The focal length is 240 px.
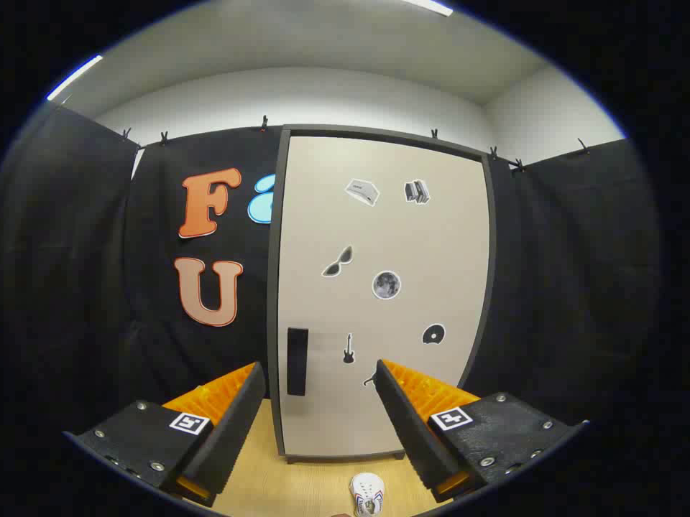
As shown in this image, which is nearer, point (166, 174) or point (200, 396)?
point (200, 396)

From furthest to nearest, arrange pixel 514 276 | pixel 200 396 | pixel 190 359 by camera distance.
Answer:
pixel 514 276 → pixel 190 359 → pixel 200 396

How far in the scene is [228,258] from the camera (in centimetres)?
77.3

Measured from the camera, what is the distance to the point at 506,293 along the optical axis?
0.87 metres

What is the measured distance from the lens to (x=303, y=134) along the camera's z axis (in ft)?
1.09

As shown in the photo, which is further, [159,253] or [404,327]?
[159,253]

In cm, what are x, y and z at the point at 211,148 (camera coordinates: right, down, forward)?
(-56.4, -56.8, 80.4)

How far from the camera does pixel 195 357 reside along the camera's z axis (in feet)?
2.38

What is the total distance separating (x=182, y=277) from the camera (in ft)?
2.43

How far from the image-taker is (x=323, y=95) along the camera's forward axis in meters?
0.90

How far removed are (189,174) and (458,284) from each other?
1.04m

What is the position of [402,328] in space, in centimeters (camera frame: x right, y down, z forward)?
(9.0, 12.2, 34.1)

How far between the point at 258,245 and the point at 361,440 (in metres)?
0.76

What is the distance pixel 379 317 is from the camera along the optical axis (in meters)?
0.34

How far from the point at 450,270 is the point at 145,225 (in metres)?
1.09

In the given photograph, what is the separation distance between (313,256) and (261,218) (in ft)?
1.85

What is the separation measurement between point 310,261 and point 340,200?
0.11 m

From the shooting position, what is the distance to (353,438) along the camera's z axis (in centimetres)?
36.5

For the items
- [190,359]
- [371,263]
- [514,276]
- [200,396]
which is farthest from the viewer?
[514,276]

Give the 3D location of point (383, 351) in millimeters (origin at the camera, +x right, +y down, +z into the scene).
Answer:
(64, 166, 340)

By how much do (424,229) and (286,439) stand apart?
0.56m

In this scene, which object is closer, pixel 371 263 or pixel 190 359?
pixel 371 263

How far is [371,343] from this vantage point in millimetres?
339
